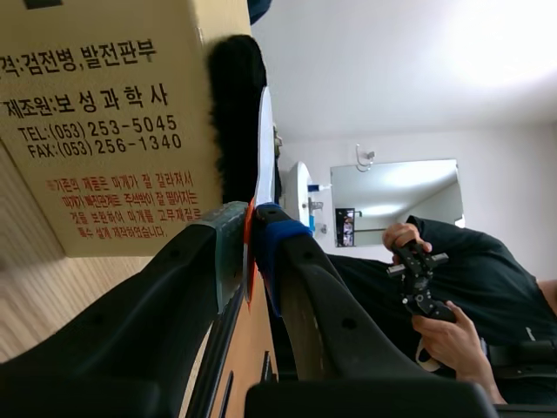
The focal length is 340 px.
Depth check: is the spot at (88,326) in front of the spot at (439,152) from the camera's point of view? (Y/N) Y
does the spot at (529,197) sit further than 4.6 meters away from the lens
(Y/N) N
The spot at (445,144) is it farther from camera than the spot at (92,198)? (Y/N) Y
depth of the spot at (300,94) 2.00 meters
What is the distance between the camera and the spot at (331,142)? 2.71 meters
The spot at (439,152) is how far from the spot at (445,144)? 0.07 meters
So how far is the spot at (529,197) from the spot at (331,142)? 1.47 meters
